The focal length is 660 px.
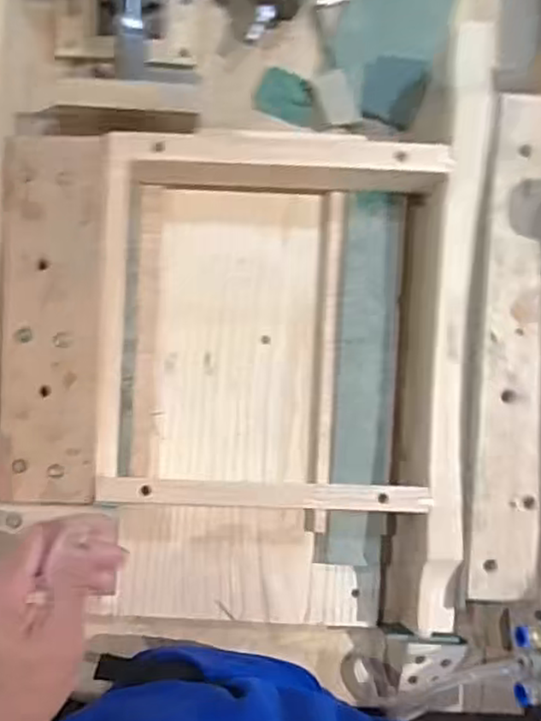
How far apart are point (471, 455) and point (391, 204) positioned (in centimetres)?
22.5

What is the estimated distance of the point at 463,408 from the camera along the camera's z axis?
57.9cm

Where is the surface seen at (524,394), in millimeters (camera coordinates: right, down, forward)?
(195, 36, 584)

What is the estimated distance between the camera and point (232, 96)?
2.144 ft

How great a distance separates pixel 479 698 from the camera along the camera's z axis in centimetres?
61.8

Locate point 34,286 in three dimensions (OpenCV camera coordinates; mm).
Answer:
(-188, -56, 521)

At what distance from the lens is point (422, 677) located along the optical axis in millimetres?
572

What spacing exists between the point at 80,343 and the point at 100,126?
0.610ft

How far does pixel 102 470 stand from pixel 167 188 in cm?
25.0

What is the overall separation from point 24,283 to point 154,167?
5.52 inches

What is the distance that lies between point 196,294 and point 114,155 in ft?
0.422

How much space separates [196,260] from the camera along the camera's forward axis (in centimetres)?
60.7

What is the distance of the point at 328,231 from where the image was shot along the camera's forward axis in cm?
62.9

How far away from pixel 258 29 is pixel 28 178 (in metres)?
0.242

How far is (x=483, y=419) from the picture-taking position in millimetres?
577

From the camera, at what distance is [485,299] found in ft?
1.942

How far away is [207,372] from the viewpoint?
59.4 centimetres

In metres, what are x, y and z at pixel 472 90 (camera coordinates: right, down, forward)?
(0.146, -0.198, 0.616)
